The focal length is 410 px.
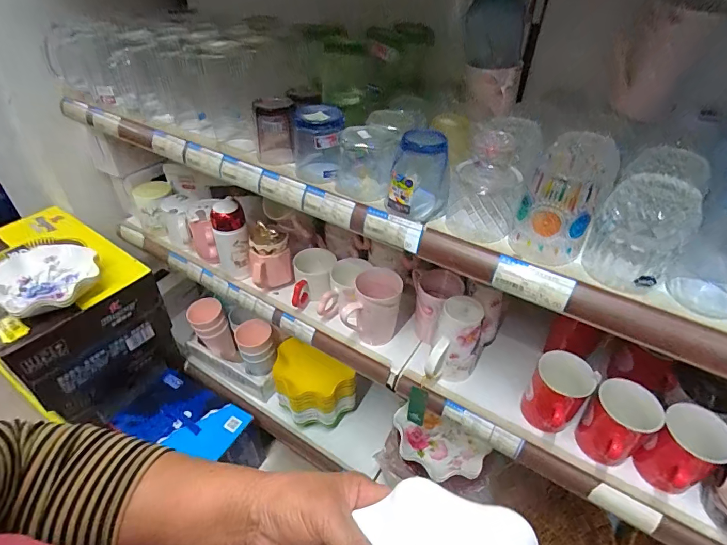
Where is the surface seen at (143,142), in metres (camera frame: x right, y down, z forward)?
(-0.379, -0.224, 0.703)

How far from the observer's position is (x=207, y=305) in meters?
0.968

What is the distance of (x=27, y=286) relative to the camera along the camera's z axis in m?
0.752

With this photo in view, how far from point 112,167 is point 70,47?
0.862 feet

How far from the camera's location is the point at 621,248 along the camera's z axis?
0.393m

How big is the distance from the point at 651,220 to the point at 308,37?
525 mm

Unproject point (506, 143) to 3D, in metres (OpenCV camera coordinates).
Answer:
(0.156, -0.140, 0.443)

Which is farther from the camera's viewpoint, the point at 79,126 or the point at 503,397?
the point at 79,126

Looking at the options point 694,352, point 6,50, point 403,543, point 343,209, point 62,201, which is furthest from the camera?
point 62,201

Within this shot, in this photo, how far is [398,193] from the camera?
0.501m

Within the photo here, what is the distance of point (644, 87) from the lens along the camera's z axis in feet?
1.778

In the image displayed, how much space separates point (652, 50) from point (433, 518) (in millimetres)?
600

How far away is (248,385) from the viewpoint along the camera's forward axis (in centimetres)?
97.1

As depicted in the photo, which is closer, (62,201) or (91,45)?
(91,45)

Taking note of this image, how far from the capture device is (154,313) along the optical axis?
0.886m

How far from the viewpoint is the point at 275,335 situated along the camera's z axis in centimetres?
93.5

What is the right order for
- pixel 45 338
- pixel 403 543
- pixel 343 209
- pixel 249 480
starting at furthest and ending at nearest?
1. pixel 45 338
2. pixel 343 209
3. pixel 249 480
4. pixel 403 543

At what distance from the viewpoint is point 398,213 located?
1.662 ft

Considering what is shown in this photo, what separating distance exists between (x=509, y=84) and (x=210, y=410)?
0.885 meters

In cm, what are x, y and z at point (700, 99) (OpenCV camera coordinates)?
(43.7, -22.4, 53.0)

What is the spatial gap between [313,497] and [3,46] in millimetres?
983

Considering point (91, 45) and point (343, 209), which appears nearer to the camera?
point (343, 209)
